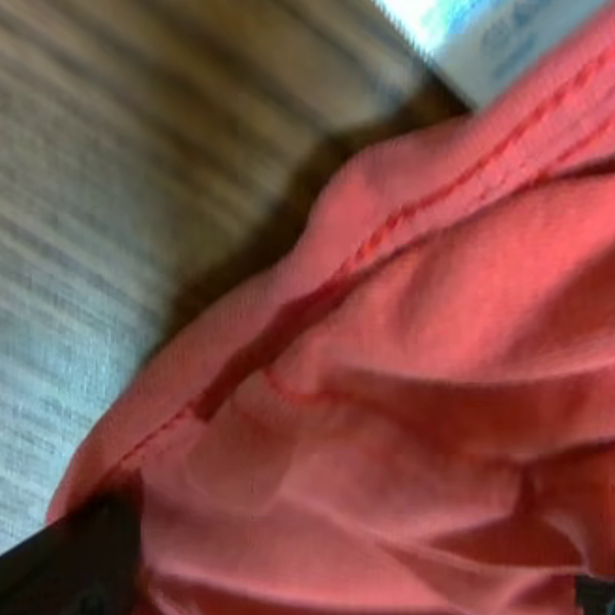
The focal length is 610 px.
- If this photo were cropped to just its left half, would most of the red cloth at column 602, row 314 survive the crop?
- no
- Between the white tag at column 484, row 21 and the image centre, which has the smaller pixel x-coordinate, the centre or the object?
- the centre
